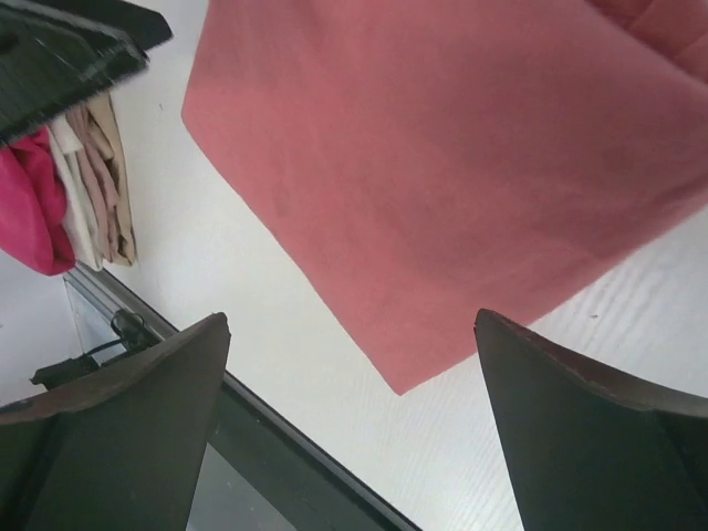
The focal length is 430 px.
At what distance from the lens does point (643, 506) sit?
6.7 cm

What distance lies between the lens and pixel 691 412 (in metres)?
0.060

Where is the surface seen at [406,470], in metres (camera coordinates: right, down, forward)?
(0.040, 0.169, 0.352)

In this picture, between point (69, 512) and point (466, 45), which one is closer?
point (69, 512)

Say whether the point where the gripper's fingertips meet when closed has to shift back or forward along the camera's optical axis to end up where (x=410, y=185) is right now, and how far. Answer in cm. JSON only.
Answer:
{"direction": "forward", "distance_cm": 10.0}

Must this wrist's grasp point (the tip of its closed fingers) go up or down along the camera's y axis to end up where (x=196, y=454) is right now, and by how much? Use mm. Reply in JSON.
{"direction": "down", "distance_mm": 34}

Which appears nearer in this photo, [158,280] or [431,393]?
[431,393]

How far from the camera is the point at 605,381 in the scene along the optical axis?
3.25 inches

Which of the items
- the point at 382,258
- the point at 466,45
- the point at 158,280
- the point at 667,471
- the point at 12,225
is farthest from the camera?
the point at 158,280

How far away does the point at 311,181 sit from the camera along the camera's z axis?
0.971 feet

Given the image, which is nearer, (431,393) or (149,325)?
(431,393)

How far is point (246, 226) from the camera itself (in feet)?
1.247

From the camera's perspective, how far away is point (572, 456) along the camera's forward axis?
0.084 meters

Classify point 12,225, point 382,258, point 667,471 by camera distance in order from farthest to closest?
point 12,225
point 382,258
point 667,471

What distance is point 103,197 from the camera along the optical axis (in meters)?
0.463

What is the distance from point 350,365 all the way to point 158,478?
263 mm

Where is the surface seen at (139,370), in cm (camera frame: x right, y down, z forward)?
(-4.8, 2.3, 9.3)

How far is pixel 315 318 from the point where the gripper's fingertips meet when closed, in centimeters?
21.8

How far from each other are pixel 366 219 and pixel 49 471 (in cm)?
22.8

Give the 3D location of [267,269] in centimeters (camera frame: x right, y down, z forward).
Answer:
(-8.1, 0.2, 38.2)

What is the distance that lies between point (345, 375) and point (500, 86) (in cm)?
24.9

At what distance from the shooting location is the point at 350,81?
256 mm

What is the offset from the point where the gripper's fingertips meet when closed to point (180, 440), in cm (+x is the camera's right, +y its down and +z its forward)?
(-4.4, 2.7, -4.2)

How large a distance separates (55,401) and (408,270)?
0.687 feet

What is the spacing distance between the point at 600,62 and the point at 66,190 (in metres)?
0.462

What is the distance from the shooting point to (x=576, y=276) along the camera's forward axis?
209 millimetres

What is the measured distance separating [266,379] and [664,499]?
41.5cm
